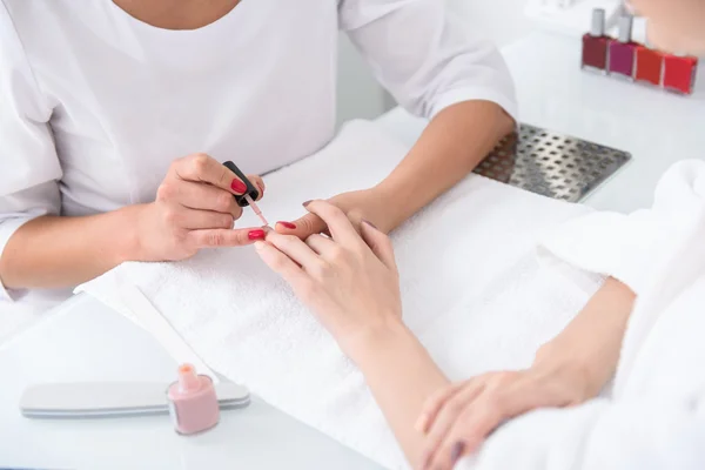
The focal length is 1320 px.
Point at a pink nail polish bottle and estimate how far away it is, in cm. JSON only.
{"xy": [193, 402], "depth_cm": 99.4}
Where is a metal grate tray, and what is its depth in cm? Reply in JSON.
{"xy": [551, 163], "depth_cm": 133.2}
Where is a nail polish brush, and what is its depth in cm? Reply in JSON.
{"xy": [248, 193], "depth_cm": 113.4}
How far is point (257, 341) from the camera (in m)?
1.07
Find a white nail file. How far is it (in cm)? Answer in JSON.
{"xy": [112, 398], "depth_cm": 102.4}
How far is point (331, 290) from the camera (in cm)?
108.4
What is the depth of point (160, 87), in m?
1.21
